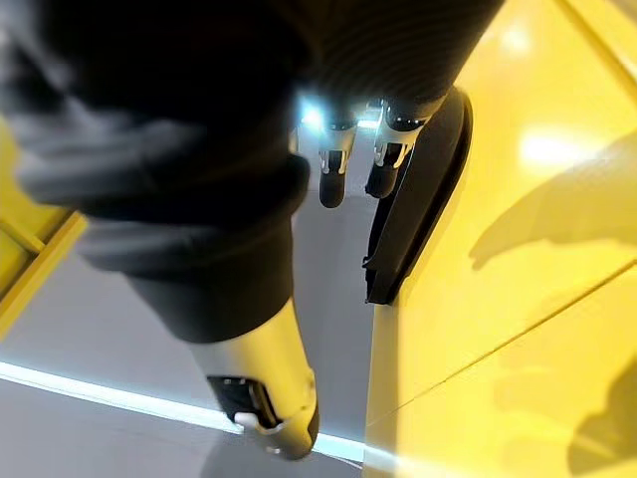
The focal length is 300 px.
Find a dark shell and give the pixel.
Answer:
[413, 209]

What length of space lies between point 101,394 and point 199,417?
27.4 cm

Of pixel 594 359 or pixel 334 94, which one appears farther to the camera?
pixel 594 359

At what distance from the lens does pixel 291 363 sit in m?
0.08

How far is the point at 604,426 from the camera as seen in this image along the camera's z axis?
0.323ft

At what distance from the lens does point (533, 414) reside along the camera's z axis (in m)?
0.13

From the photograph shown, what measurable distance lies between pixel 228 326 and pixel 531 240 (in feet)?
0.58

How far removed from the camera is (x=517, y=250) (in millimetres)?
181

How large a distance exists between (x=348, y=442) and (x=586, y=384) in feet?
2.34

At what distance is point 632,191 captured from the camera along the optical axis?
0.12 metres

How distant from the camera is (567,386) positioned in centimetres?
11.9

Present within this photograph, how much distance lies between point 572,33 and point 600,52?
4.0 cm

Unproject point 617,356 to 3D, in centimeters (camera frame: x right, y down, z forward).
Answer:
(10.6, 3.7, 10.2)

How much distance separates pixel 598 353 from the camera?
0.11m

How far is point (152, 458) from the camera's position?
0.69m

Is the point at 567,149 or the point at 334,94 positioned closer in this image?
the point at 334,94

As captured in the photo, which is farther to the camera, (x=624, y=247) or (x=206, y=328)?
(x=624, y=247)

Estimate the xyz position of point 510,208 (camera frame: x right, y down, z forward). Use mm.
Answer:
(135, -28, 203)
